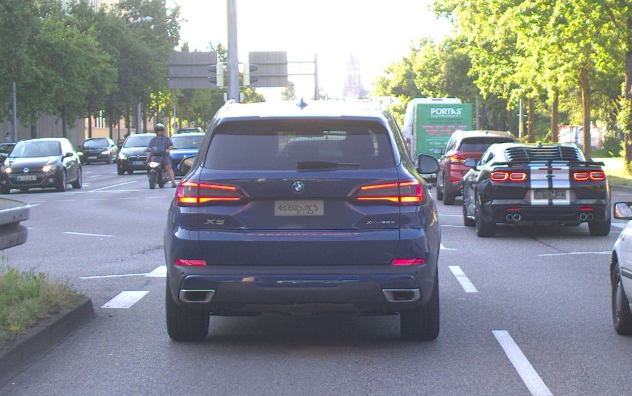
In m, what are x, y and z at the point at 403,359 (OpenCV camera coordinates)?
(0.60, 1.12, 11.84)

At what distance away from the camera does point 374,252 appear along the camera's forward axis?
11.1m

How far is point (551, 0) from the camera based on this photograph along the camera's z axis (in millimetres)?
55952

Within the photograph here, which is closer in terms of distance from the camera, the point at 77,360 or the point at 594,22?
the point at 77,360

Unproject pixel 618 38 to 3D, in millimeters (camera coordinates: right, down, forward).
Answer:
(9646, -5037, 53997)

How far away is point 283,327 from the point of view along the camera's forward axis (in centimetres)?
1140

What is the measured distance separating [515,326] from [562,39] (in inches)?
1854

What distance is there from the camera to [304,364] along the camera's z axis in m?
11.6

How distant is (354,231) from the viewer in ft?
36.5

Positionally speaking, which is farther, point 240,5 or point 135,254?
point 240,5

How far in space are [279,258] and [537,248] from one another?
1182cm

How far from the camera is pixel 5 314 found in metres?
12.2

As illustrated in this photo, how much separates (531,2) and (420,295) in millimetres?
46020

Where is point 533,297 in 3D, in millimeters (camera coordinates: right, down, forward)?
(2051, 929, 16062)

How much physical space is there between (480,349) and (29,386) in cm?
337

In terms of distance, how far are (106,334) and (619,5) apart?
3918cm

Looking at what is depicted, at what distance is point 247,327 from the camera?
11454mm

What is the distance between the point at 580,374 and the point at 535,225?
12.1 m

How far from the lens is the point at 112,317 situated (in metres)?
14.6

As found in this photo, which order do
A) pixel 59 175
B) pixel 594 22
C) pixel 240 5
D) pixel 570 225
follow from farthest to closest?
pixel 594 22 > pixel 59 175 > pixel 240 5 > pixel 570 225

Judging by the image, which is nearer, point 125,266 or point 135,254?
point 125,266

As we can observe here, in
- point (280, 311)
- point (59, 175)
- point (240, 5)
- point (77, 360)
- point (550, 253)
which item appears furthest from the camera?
point (59, 175)

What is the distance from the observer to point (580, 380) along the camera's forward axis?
10876 millimetres
